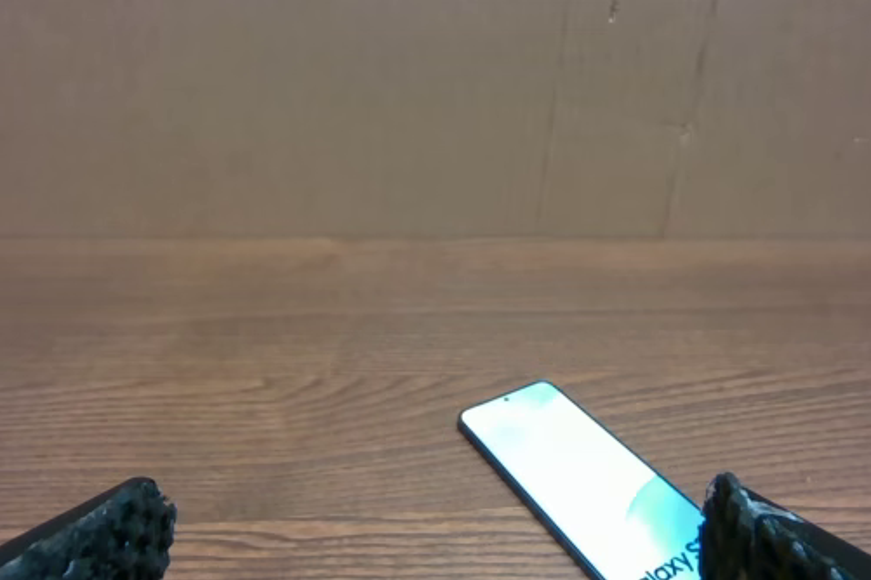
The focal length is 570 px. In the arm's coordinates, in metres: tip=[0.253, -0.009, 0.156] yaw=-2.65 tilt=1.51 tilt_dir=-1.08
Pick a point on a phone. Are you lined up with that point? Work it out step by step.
Phone: at (621, 518)
Spot straight below the gripper: below the image
Error right in the image ≈ 0.100 m
Error up in the image ≈ 0.135 m
Image right, in the arm's axes = (cos(yaw), sin(yaw)) = (cos(-2.65), sin(-2.65)) = (-0.882, -0.472)
Image up, in the arm's axes = (-sin(yaw), cos(yaw)) = (0.472, -0.882)
Move = error right · image right + error up · image up = 0.100 · (-0.882, -0.472) + 0.135 · (0.472, -0.882) = (-0.024, -0.166) m
Target = tip + move = (0.253, -0.009) + (-0.024, -0.166) = (0.229, -0.175) m
Length of the move = √((-0.024)² + (-0.166)²) = 0.168 m
Lined up (within 0.02 m)? 0.168 ≥ 0.02, so no
